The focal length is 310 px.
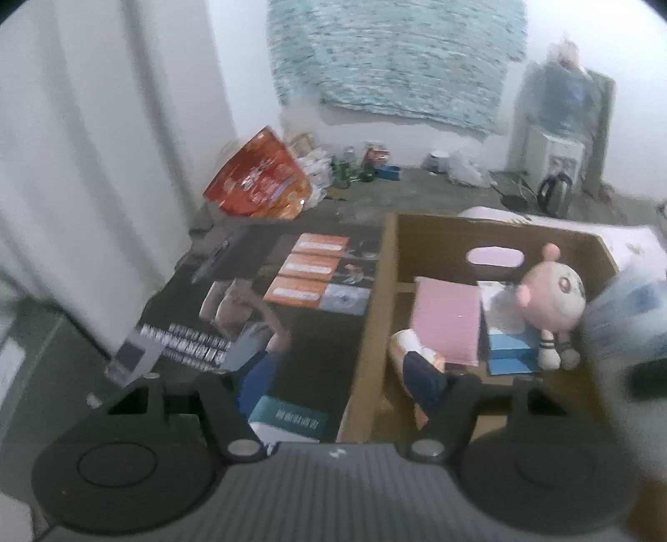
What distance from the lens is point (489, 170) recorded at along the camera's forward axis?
5.288 feet

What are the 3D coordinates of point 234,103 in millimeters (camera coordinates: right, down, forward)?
(-430, -752, 1067)

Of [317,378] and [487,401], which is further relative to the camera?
[317,378]

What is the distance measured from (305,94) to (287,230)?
1229 mm

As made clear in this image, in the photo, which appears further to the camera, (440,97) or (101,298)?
(440,97)

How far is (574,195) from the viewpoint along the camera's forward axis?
1.385 metres

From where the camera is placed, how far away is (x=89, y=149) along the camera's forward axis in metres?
0.724

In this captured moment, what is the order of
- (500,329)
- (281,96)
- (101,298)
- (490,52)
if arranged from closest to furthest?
(500,329) < (101,298) < (490,52) < (281,96)

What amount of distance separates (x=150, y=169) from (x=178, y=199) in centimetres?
22.8

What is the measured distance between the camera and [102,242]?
0.844m

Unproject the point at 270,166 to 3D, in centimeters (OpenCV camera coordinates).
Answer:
(-29.7, -52.2, 126.8)

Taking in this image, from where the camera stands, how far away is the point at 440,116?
1447mm

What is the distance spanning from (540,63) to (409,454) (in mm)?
1945

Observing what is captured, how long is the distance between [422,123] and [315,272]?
139.1 cm

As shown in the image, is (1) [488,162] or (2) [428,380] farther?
(1) [488,162]

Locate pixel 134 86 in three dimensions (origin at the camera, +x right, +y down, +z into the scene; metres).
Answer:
(-0.796, -0.779, 0.827)

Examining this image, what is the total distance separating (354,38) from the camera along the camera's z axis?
3.951ft

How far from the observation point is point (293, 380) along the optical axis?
0.407 m

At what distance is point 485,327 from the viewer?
351 mm

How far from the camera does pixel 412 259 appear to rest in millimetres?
392

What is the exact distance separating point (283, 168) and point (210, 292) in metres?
0.932

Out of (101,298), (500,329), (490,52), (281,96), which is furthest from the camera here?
(281,96)

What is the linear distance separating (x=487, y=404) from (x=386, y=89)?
5.585 ft
